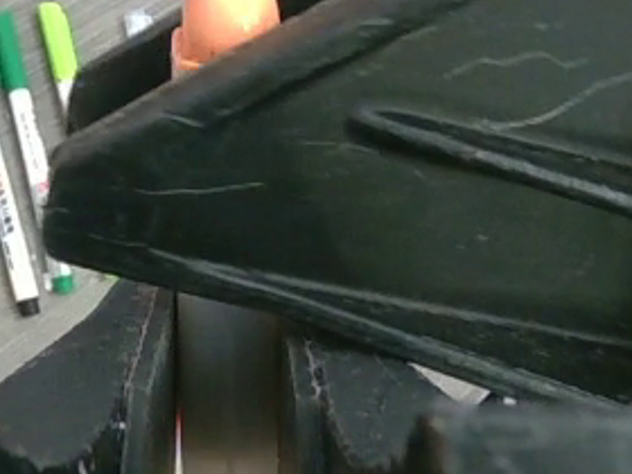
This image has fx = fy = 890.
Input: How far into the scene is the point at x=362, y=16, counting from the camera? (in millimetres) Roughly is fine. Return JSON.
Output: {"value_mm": 89}
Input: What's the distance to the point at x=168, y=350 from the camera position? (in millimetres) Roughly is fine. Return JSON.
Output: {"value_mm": 107}
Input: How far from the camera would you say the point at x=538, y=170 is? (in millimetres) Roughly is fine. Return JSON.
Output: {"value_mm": 96}
